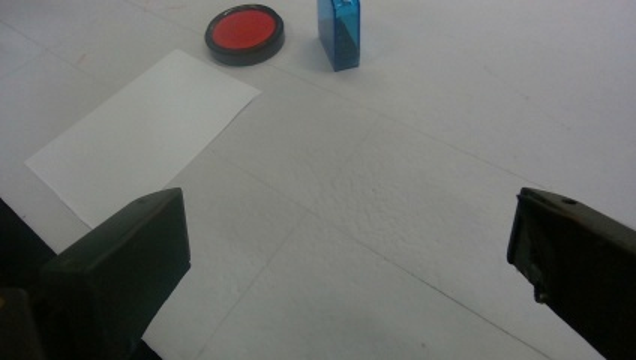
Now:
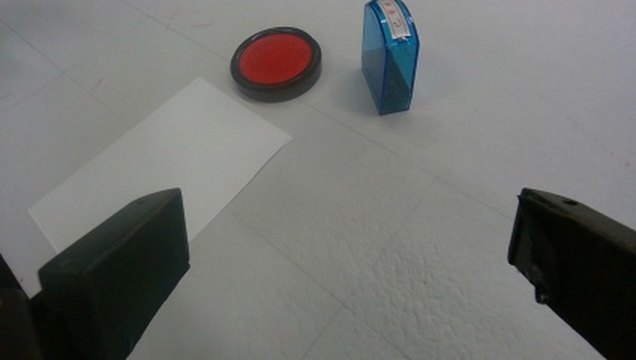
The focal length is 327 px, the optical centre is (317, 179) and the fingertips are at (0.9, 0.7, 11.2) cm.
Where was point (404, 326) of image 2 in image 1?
[357, 221]
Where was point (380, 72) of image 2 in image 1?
[331, 33]
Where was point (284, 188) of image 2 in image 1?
[255, 130]
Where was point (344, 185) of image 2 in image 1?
[306, 124]
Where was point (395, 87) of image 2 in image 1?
[344, 45]
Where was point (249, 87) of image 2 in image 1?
[222, 53]
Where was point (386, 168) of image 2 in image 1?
[340, 110]
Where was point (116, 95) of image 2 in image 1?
[99, 66]
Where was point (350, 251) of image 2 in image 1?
[312, 172]
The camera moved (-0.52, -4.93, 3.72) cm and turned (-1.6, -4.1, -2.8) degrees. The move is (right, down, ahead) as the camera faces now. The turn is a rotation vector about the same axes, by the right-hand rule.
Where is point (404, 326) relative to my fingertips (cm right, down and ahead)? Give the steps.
Same point in image 1: (357, 221)
Lens distortion: small
With the camera's turn undone = (357, 221) rotated by (1.6, 4.1, 2.8) degrees = (379, 215)
Shift in y = 215 - 326 = -111 px
Pixels from centre = 215 - 179 = 36 px
Depth = (focal length * move down - pixels from centre * move ahead) / shift = (327 * (-4.93) - 36 * 3.72) / (-111) = (-1612.11 - 133.92) / (-111) = -1746.03 / (-111) = 15.7 cm
Right of the camera = (x - centre x) * depth / focal length = (404 - 317) * 15.7 / 327 = 4.2 cm
Down from the camera = (y - centre y) * depth / focal length = (326 - 179) * 15.7 / 327 = 7.1 cm
Offset = (right, down, depth) - fingertips = (4.2, 7.1, 15.7) - (0.9, 0.7, 11.2) = (3.3, 6.4, 4.5) cm
Between the fingers? no
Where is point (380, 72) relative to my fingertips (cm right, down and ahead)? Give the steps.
Same point in image 1: (331, 33)
Lens distortion: small
With the camera's turn undone = (331, 33) rotated by (1.6, 4.1, 2.8) degrees = (362, 22)
Shift in y = 22 - 72 = -50 px
Pixels from centre = 22 - 179 = -157 px
Depth = (focal length * move down - pixels from centre * move ahead) / shift = (327 * (-4.93) - (-157) * 3.72) / (-50) = (-1612.11 - (-584.04)) / (-50) = -1028.07 / (-50) = 20.6 cm
Right of the camera = (x - centre x) * depth / focal length = (380 - 317) * 20.6 / 327 = 4.0 cm
Down from the camera = (y - centre y) * depth / focal length = (72 - 179) * 20.6 / 327 = -6.7 cm
Offset = (right, down, depth) - fingertips = (4.0, -6.7, 20.6) - (0.9, 0.7, 11.2) = (3.1, -7.4, 9.4) cm
Between the fingers? no
